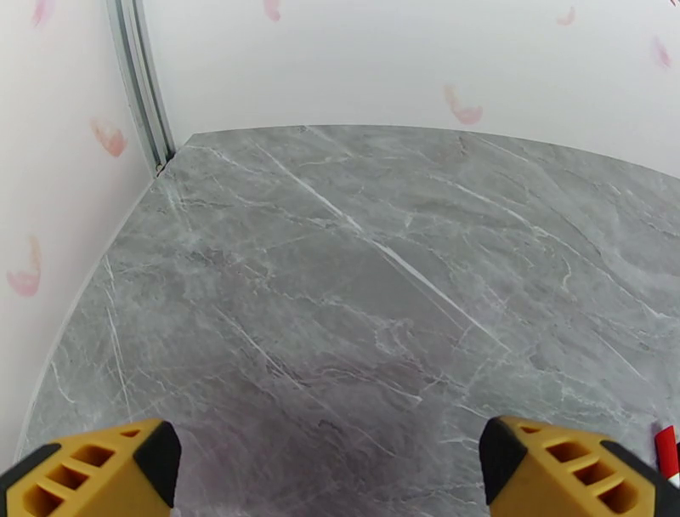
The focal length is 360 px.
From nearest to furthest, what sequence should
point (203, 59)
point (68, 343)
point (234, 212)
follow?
1. point (68, 343)
2. point (234, 212)
3. point (203, 59)

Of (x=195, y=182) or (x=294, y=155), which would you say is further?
(x=294, y=155)

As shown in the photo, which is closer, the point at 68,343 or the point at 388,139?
the point at 68,343

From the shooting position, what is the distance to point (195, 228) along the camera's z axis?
29.6 cm

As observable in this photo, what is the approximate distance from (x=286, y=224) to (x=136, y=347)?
0.506ft

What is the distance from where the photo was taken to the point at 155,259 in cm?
27.1

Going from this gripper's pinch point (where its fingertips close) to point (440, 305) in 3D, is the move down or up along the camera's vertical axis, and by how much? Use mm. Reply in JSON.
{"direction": "up", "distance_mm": 23}

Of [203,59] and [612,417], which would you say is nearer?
[612,417]

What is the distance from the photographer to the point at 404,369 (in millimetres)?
199

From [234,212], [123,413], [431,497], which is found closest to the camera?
[431,497]

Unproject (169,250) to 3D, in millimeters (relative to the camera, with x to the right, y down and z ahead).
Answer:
(-137, -15, 278)

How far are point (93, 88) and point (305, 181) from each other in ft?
0.885

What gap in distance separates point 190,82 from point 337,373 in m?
0.395

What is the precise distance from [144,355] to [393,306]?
17.1 centimetres

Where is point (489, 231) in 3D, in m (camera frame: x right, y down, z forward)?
(0.132, -0.030, 0.276)

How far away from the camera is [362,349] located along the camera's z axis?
209 mm

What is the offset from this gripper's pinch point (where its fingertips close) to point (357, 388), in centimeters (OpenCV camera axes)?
(1.2, 1.9, 10.2)

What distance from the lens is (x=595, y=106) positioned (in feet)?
1.114

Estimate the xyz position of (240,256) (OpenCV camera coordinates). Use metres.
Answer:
(-0.070, -0.009, 0.268)

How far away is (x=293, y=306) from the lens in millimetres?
234

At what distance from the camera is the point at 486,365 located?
0.195 meters

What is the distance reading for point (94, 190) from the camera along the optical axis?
0.318 meters

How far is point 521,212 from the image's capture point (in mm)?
294

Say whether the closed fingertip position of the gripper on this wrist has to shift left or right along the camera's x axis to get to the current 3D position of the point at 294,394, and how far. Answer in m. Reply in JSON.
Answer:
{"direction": "left", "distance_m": 0.023}

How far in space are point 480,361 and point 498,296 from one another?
0.184 ft

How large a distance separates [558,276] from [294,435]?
0.225 meters

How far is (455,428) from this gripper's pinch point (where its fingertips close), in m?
0.110
